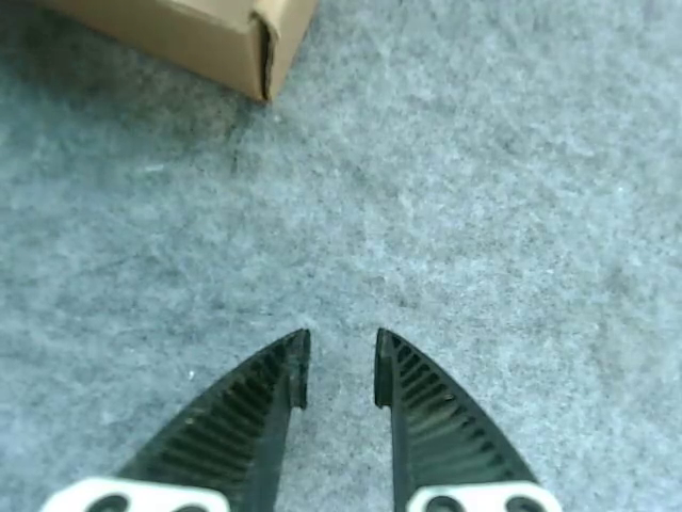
How much extra depth does point (x=148, y=126) have over the white bracket located at (x=108, y=496)? (in centimetres)
Answer:
About 6.3 centimeters
Is point (x=123, y=237) less than 9 centimeters from the camera? Write 1 for yes and 0 for no.
Answer:
0
depth from camera for point (x=134, y=19)
(in centimetres)
Answer:
About 11.3 centimeters
I want to know how far the cardboard box located at (x=204, y=36) is from point (x=35, y=312). (in centimetres)
Answer:
About 8.1 centimeters
